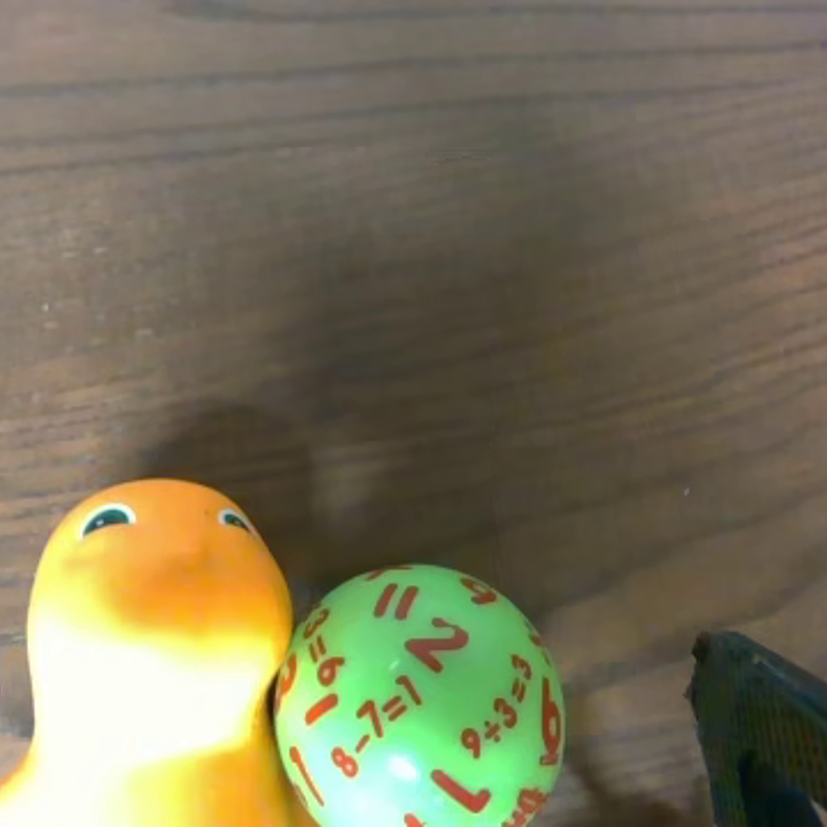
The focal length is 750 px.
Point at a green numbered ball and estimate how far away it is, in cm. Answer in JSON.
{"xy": [421, 724], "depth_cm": 14.4}
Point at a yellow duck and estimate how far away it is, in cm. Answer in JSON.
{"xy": [161, 600], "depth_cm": 15.3}
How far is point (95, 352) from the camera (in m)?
0.23
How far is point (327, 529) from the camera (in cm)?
21.8
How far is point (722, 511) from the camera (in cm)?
21.8
